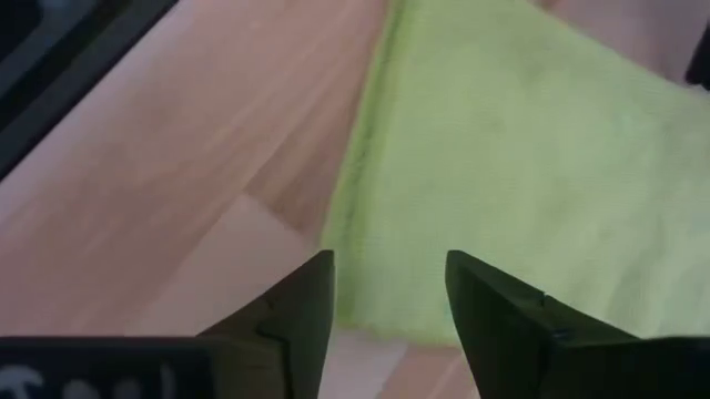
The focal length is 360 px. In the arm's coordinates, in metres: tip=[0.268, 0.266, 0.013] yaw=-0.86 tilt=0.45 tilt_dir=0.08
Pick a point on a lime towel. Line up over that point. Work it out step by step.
Lime towel: pixel (528, 156)
Where the gripper would land: (364, 250)
Error right in the image ≈ 0.074 m
Error up in the image ≈ 0.037 m
Image right, in the arm's axes = (cos(yaw), sin(yaw)) = (cos(-0.86), sin(-0.86)) = (0.652, -0.758)
Image up, in the arm's axes = (-sin(yaw), cos(yaw)) = (0.758, 0.652)
Move = error right * image right + error up * image up = 0.074 * (0.652, -0.758) + 0.037 * (0.758, 0.652) = (0.076, -0.032) m
Target = tip + move = (0.268, 0.266) + (0.076, -0.032) = (0.344, 0.234) m
Distance to move = sqrt(0.076^2 + (-0.032)^2) = 0.082 m
Lined up before the move (within 0.02 m)? 0.082 >= 0.02, so no
